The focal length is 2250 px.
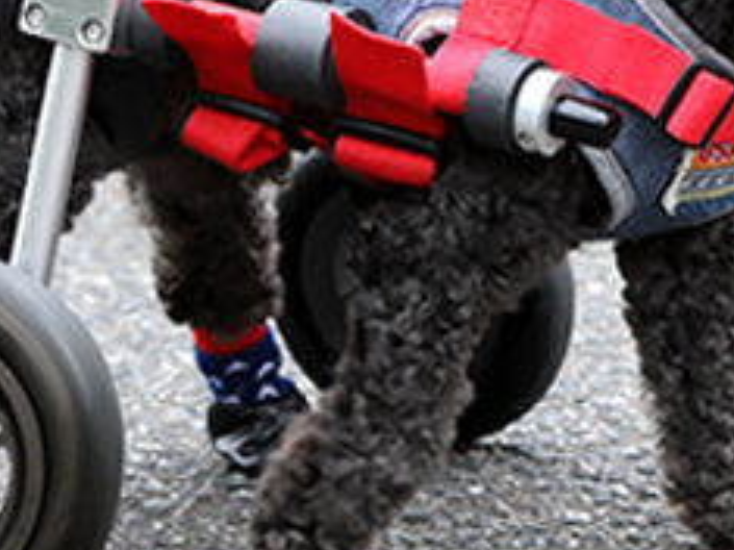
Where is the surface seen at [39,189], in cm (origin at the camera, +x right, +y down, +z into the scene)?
(-36, -10, 250)

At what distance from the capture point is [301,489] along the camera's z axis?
104 inches

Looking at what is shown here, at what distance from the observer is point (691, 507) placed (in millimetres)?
2805

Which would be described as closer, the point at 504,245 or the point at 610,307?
the point at 504,245

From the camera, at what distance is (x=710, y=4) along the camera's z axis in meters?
2.43

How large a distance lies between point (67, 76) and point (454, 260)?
0.48m

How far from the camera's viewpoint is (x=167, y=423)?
342 cm

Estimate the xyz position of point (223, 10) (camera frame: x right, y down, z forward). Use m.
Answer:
(-0.15, -0.28, 2.39)

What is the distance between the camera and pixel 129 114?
2691 millimetres

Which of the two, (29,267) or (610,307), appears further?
(610,307)

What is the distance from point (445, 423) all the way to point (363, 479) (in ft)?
0.37

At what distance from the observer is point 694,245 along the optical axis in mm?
2685

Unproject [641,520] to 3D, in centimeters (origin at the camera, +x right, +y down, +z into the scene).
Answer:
(36, 32, 299)

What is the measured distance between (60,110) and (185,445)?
94cm

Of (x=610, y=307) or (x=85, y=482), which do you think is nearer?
(x=85, y=482)

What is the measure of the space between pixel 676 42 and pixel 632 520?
0.82 m

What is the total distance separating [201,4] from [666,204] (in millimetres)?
557

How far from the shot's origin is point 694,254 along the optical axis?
8.82ft

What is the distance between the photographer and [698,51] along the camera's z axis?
241 centimetres

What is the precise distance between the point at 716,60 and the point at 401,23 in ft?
1.13

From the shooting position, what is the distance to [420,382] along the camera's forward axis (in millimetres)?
2545
